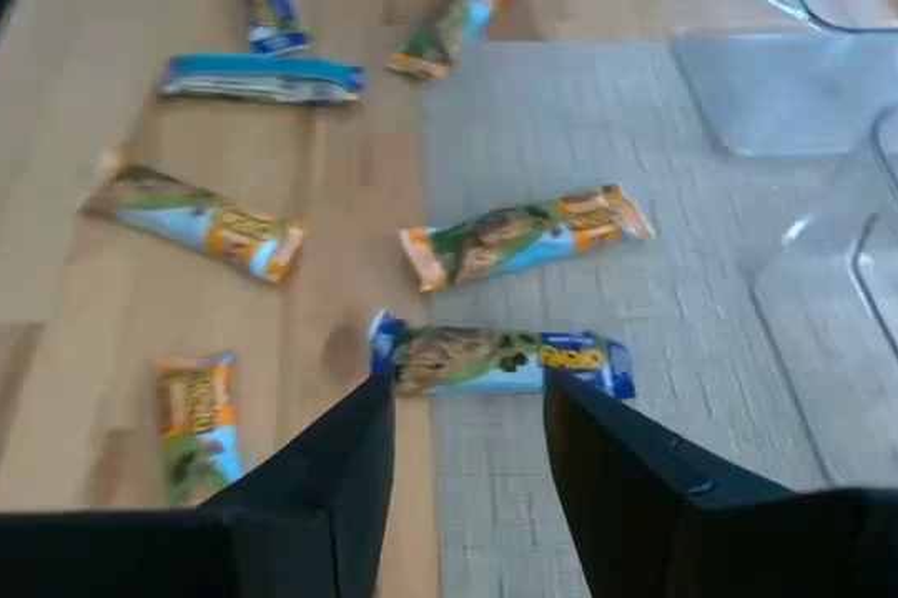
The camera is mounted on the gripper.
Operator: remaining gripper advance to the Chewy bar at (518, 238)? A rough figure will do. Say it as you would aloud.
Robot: eight inches
